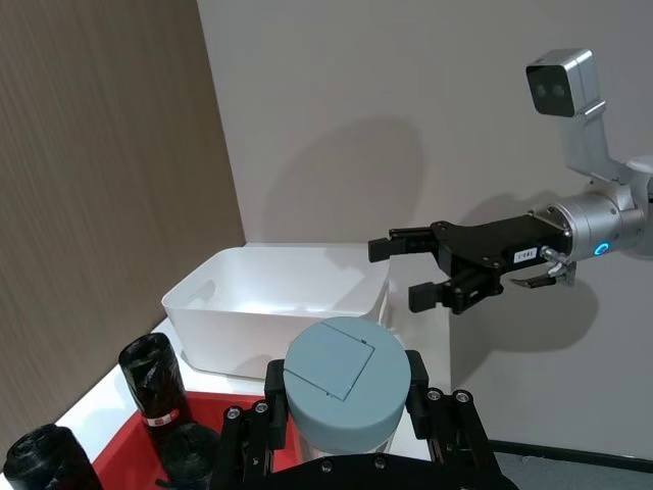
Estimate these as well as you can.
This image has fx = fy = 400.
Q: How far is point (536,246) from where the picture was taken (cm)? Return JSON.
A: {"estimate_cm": 31.4}
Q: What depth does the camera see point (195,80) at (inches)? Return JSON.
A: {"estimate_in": 32.2}
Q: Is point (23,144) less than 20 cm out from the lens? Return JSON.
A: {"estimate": false}
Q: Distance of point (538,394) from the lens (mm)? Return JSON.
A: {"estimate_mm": 1006}
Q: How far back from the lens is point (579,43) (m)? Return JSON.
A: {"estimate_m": 0.696}
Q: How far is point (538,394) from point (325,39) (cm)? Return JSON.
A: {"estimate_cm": 97.5}
